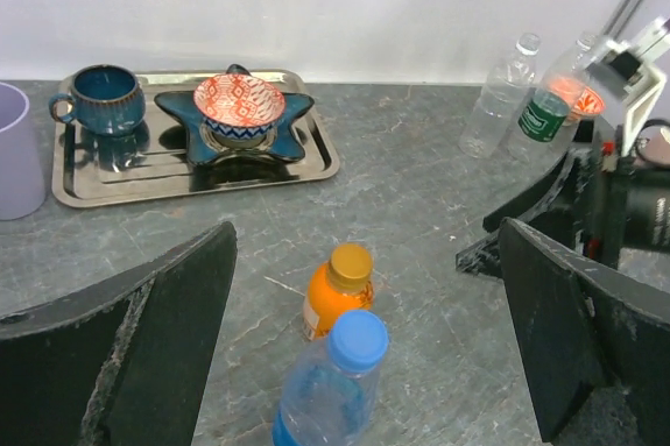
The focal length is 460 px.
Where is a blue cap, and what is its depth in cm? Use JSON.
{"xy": [359, 338], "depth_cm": 24.9}
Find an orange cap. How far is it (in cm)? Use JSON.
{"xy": [350, 264], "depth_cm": 40.5}
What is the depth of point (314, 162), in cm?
65.2
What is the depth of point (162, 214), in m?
0.531
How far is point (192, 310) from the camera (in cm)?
11.3
